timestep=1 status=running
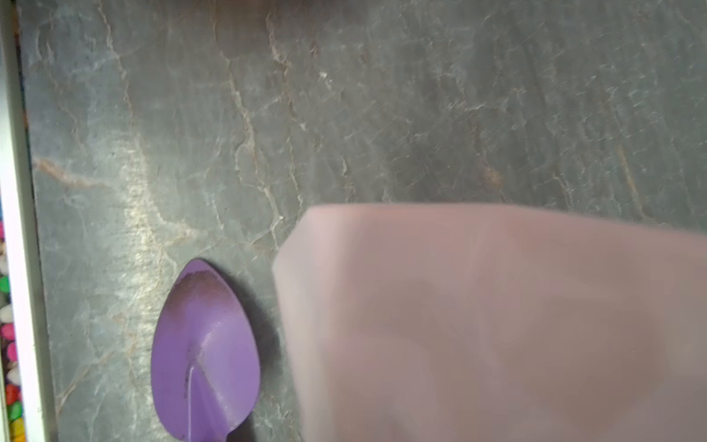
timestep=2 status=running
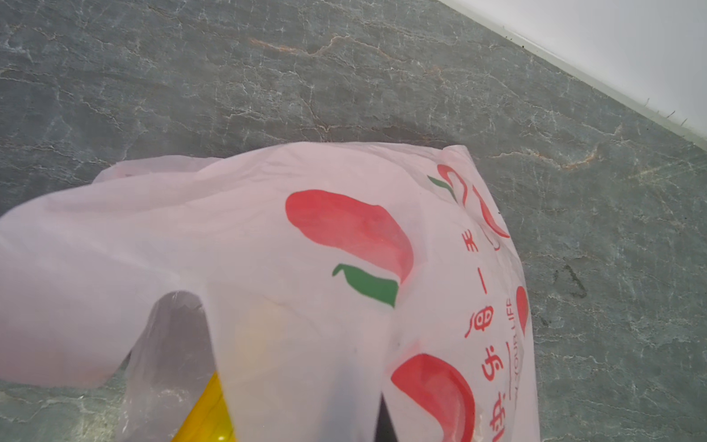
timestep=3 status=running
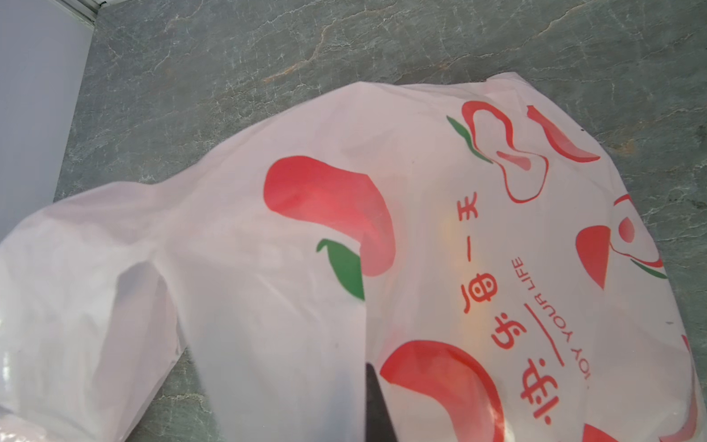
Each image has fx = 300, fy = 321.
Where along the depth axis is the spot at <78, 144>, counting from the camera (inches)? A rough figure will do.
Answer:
The depth is 21 in.
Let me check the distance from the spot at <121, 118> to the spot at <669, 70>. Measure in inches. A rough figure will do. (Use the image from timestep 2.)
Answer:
approx 28 in
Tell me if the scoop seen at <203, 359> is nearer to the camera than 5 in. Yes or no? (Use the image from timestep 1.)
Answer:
no
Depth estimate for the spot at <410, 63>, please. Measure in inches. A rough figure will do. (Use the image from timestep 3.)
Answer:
Roughly 13 in.
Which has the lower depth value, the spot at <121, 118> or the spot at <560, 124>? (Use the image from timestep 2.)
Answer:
The spot at <121, 118> is in front.
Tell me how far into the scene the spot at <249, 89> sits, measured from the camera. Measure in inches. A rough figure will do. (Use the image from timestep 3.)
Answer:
I'd estimate 16 in.
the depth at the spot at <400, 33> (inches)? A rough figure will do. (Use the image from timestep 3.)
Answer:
Its depth is about 14 in.
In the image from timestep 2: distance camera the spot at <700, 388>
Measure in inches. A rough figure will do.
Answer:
Around 15 in.
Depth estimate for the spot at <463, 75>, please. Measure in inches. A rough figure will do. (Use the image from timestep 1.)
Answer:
The spot at <463, 75> sits about 11 in away.
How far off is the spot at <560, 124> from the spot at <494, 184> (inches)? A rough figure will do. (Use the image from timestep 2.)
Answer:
That's roughly 6 in.
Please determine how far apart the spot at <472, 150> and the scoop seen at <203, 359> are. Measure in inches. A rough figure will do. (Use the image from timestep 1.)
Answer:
Around 10 in.
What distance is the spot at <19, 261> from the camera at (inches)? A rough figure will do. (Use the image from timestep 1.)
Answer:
Roughly 7 in from the viewpoint.
